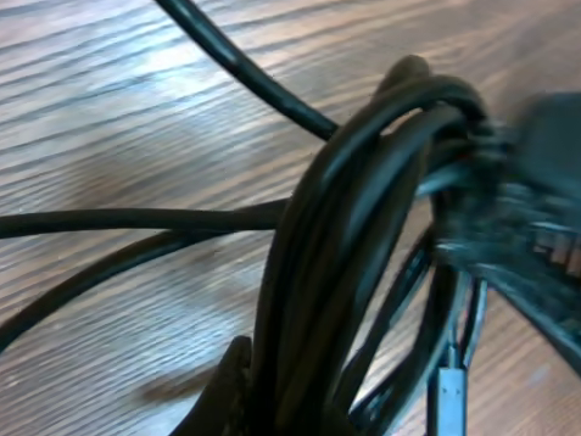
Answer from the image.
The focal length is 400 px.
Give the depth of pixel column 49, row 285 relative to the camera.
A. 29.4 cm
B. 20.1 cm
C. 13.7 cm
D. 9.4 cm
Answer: C. 13.7 cm
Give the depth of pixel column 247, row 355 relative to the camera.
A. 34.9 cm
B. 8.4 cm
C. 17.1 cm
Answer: B. 8.4 cm
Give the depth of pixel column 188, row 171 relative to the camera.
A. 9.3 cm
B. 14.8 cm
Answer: B. 14.8 cm
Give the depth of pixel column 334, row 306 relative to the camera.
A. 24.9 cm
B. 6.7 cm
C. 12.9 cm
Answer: B. 6.7 cm
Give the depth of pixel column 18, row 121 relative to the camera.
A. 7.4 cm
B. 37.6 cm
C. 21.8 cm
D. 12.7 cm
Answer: D. 12.7 cm
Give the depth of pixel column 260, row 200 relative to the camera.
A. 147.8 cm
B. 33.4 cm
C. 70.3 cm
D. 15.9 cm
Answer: D. 15.9 cm
